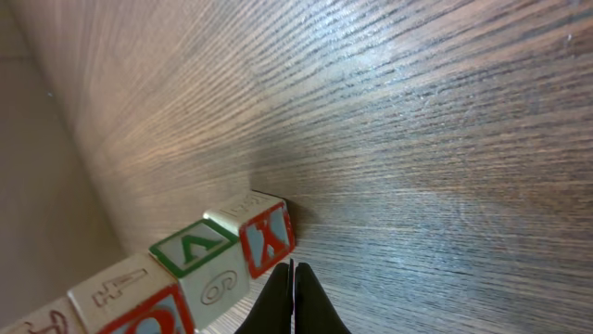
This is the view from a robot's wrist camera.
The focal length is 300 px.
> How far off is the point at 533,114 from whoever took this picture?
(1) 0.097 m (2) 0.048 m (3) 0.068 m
(3) 0.068 m
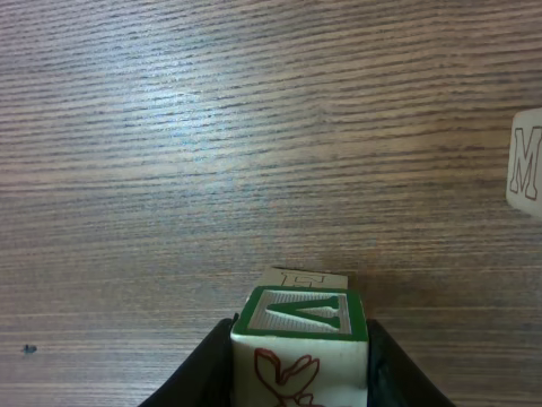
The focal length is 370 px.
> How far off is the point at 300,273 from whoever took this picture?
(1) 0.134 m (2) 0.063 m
(1) 0.134 m
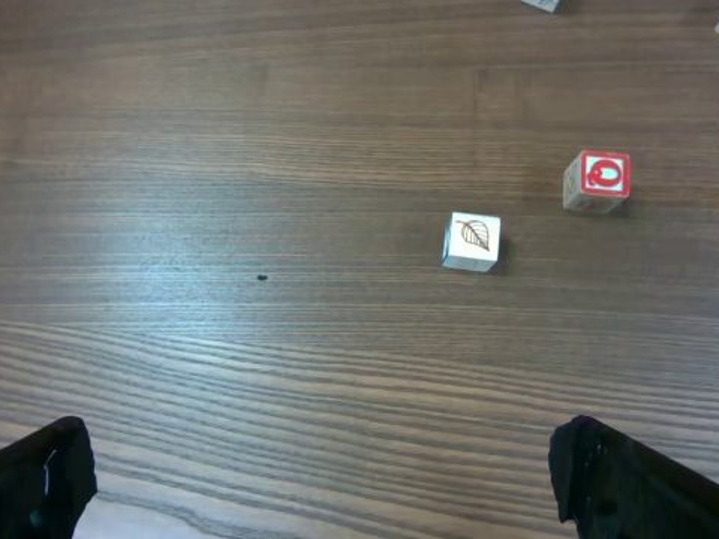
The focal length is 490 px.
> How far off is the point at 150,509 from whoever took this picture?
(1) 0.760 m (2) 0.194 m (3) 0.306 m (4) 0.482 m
(3) 0.306 m
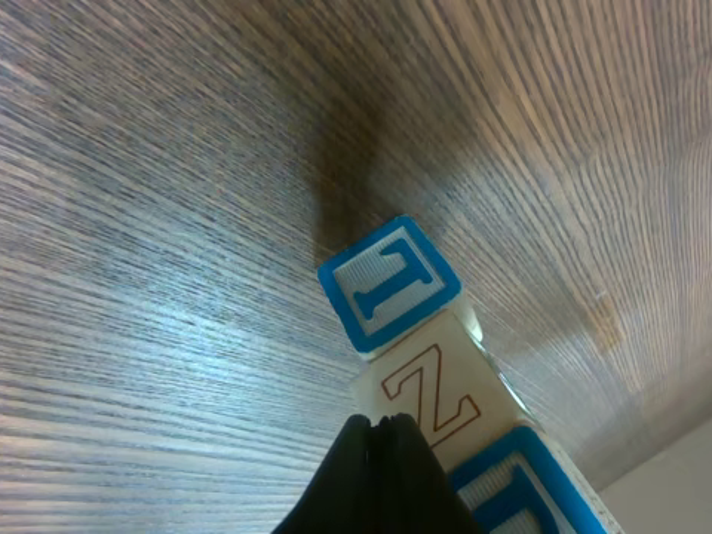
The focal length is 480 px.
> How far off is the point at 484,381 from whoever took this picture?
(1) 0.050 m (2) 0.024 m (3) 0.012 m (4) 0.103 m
(4) 0.103 m
